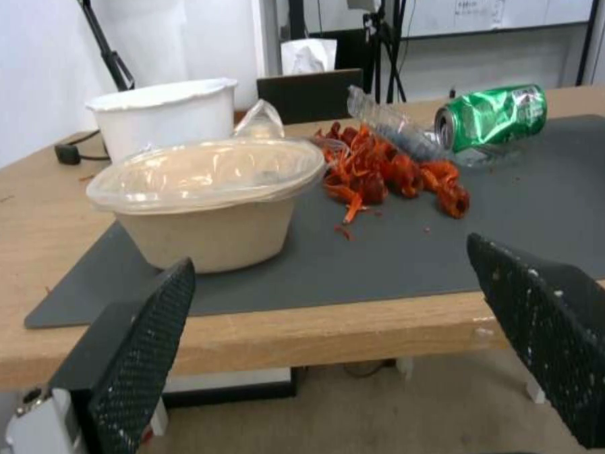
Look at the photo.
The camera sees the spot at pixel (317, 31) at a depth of 102.9 inches.
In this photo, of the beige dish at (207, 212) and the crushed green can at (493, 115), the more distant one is the crushed green can.
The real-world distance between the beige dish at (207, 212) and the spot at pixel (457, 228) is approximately 9.4 inches.
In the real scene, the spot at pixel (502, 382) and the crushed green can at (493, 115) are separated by 38.6 inches, point to point.
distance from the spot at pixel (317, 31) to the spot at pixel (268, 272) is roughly 103.0 inches
